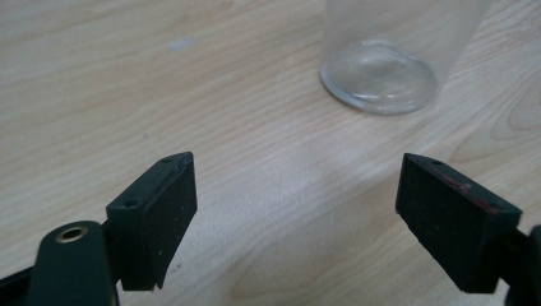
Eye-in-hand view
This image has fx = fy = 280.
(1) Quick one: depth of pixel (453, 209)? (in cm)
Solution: 7.1cm
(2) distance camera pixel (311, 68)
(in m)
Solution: 0.195m
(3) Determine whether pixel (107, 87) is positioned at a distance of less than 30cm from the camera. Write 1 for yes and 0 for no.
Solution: 1
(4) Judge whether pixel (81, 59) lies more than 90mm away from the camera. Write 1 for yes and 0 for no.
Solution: 1
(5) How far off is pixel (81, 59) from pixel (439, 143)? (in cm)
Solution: 26.0cm
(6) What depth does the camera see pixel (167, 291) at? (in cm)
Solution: 11.8cm
